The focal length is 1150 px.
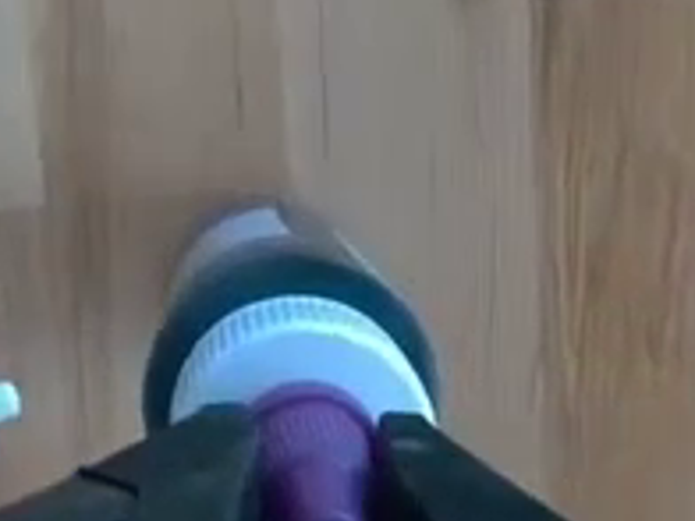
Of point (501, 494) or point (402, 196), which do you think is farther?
point (402, 196)

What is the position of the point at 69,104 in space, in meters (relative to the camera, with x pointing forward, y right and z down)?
(0.198, -0.049, -0.027)

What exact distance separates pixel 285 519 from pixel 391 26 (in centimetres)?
12.4

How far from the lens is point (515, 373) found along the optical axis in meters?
0.212

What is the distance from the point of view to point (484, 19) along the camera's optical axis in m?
0.203

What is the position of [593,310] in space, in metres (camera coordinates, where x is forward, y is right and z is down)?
(0.212, 0.043, 0.009)

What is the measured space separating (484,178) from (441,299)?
23 millimetres

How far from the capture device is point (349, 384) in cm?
11.2

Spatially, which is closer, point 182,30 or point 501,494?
point 501,494

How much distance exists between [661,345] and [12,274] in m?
0.117

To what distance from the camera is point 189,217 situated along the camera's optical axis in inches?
7.97

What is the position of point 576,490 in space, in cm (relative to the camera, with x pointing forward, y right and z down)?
(21.6, 4.1, 4.2)

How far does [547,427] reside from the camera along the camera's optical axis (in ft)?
0.703

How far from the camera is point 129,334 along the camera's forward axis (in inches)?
8.05

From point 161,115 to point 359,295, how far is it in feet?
0.286

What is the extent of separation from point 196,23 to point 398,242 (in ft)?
0.172

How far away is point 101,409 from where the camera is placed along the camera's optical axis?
206mm

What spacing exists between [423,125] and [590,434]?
64 millimetres

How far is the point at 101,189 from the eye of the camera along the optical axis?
0.657 feet

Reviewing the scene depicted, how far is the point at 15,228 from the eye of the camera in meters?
0.200
